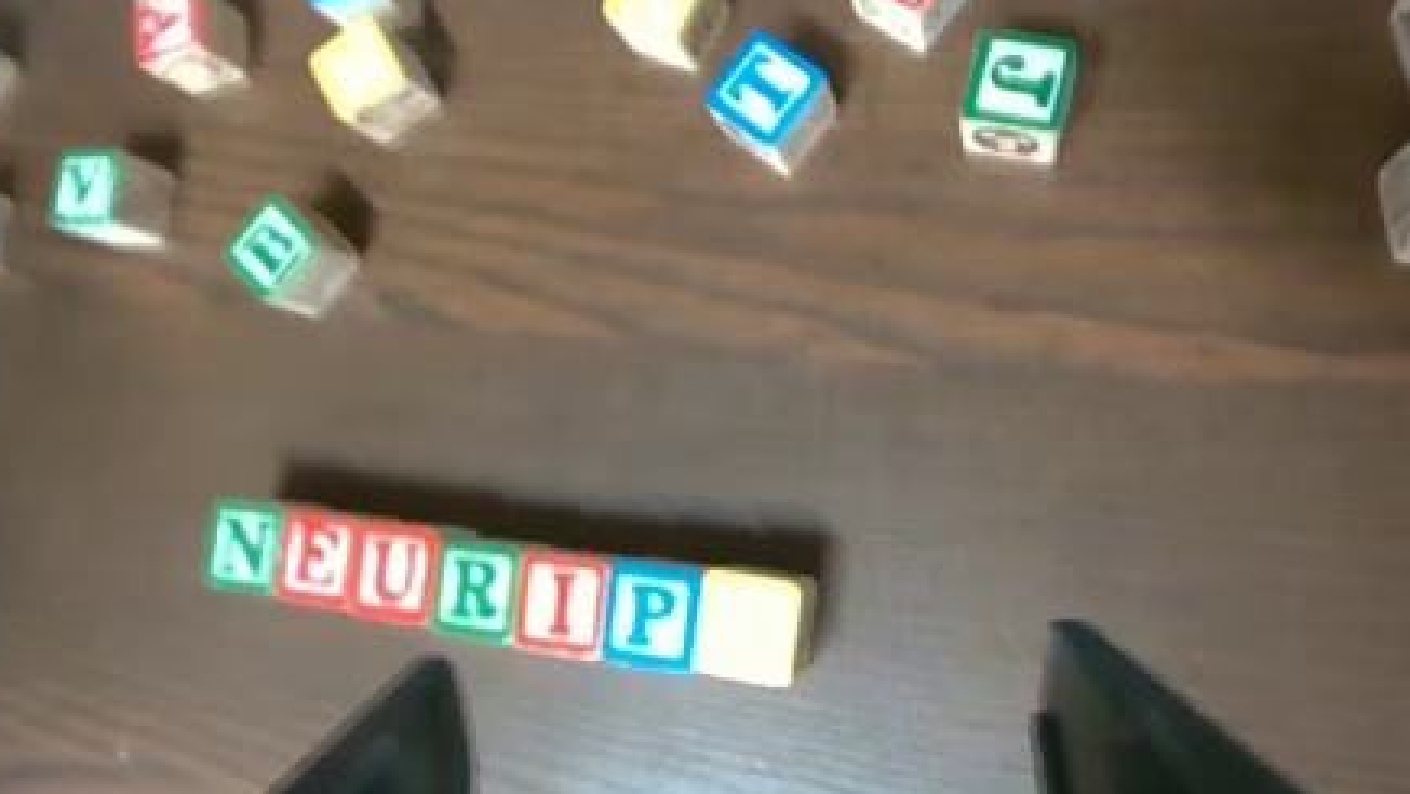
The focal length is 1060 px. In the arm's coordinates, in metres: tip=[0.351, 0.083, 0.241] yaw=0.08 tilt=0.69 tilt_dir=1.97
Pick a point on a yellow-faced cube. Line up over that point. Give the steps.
Yellow-faced cube: at (666, 4)
Where the gripper would land: (928, 629)
Offset right in the image ≈ -0.078 m
Offset up in the image ≈ 0.204 m
Image right, in the arm's axes = (cos(yaw), sin(yaw)) = (cos(0.08), sin(0.08)) = (0.997, 0.080)
Image up, in the arm's axes = (-sin(yaw), cos(yaw)) = (-0.080, 0.997)
Move = offset right · image right + offset up · image up = -0.078 · (0.997, 0.080) + 0.204 · (-0.080, 0.997) = (-0.094, 0.197) m
Goal = tip + move = (0.351, 0.083) + (-0.094, 0.197) = (0.257, 0.280) m
Distance to move = √((-0.094)² + 0.197²) = 0.218 m
Already lined up (within 0.02 m)? 0.218 ≥ 0.02, so no
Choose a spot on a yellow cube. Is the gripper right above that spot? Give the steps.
Yellow cube: at (753, 604)
Where the gripper would land: (928, 629)
Offset right in the image ≈ -0.050 m
Offset up in the image ≈ 0.008 m
Image right, in the arm's axes = (cos(yaw), sin(yaw)) = (cos(0.08), sin(0.08)) = (0.997, 0.080)
Image up, in the arm's axes = (-sin(yaw), cos(yaw)) = (-0.080, 0.997)
Move = offset right · image right + offset up · image up = -0.050 · (0.997, 0.080) + 0.008 · (-0.080, 0.997) = (-0.050, 0.004) m
Goal = tip + move = (0.351, 0.083) + (-0.050, 0.004) = (0.301, 0.087) m
Distance to move = √((-0.050)² + 0.004²) = 0.050 m
Lined up (within 0.02 m)? 0.050 ≥ 0.02, so no
